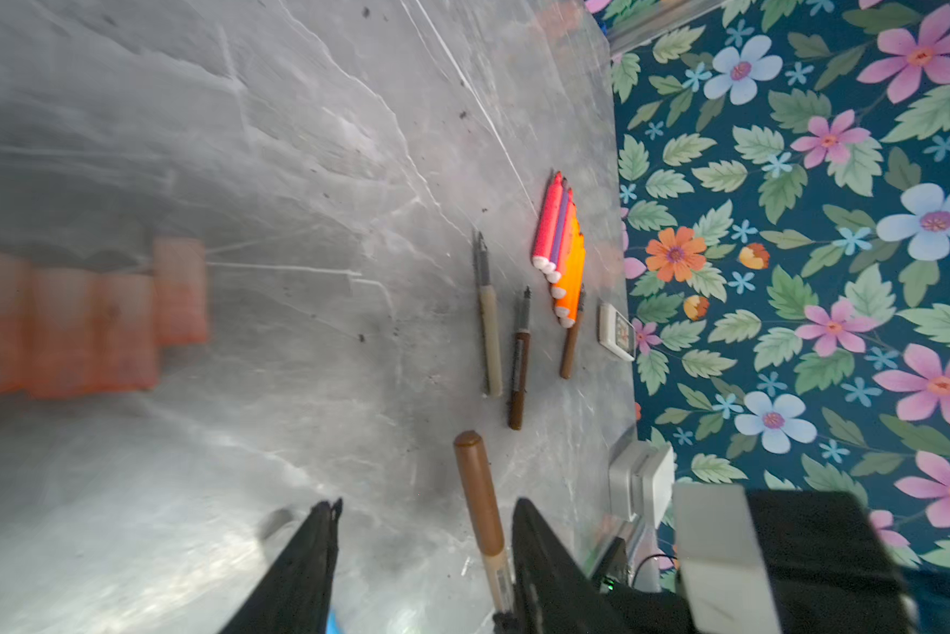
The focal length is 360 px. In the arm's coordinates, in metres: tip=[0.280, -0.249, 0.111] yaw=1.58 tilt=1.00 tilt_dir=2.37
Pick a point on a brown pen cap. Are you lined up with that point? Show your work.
Brown pen cap: pixel (477, 485)
Going straight down, the gripper lands at: (266, 462)
Offset right in the image ≈ 0.062 m
Offset up in the image ≈ -0.010 m
Image right, in the arm's axes = (cos(yaw), sin(yaw)) = (cos(1.58), sin(1.58)) = (-0.009, 1.000)
Image up, in the arm's axes = (-sin(yaw), cos(yaw)) = (-1.000, -0.009)
Move = offset right * image right + offset up * image up = 0.062 * (-0.009, 1.000) + (-0.010) * (-1.000, -0.009) = (0.009, 0.062) m
New position = tip + move = (0.280, -0.249) + (0.009, 0.062) = (0.289, -0.187) m
Length of the move = sqrt(0.009^2 + 0.062^2) = 0.063 m
Lined up (within 0.02 m)? 0.063 >= 0.02, so no
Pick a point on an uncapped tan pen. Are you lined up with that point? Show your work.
Uncapped tan pen: pixel (490, 340)
Going straight down, the gripper lands at: (266, 462)
Offset right in the image ≈ 0.172 m
Offset up in the image ≈ 0.061 m
Image right, in the arm's axes = (cos(yaw), sin(yaw)) = (cos(1.58), sin(1.58)) = (-0.009, 1.000)
Image up, in the arm's axes = (-sin(yaw), cos(yaw)) = (-1.000, -0.009)
Move = offset right * image right + offset up * image up = 0.172 * (-0.009, 1.000) + 0.061 * (-1.000, -0.009) = (-0.063, 0.171) m
New position = tip + move = (0.280, -0.249) + (-0.063, 0.171) = (0.217, -0.078) m
Length of the move = sqrt((-0.063)^2 + 0.171^2) = 0.182 m
Lined up (within 0.02 m)? 0.182 >= 0.02, so no
